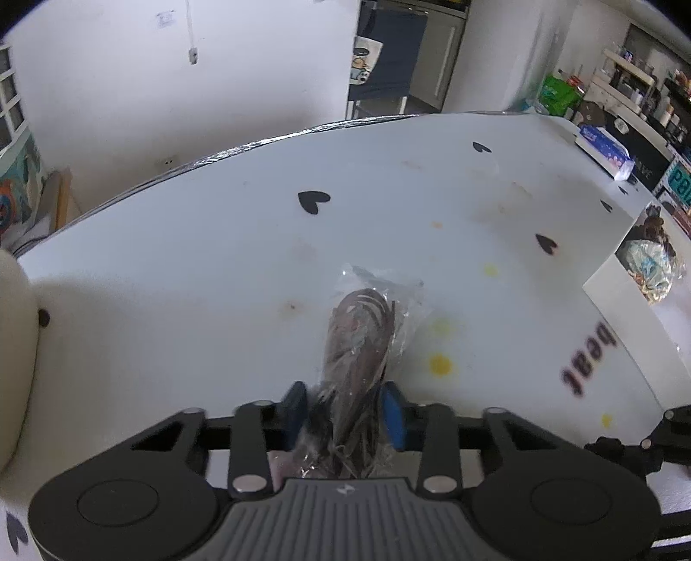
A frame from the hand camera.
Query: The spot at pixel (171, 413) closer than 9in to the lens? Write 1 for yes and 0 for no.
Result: 1
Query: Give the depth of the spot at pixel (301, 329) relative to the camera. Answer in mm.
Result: 190
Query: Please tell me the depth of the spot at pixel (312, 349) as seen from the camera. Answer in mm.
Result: 185
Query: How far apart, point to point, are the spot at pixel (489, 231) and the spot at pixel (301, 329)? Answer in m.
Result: 0.190
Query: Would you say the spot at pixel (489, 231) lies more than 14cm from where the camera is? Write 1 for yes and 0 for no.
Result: 1
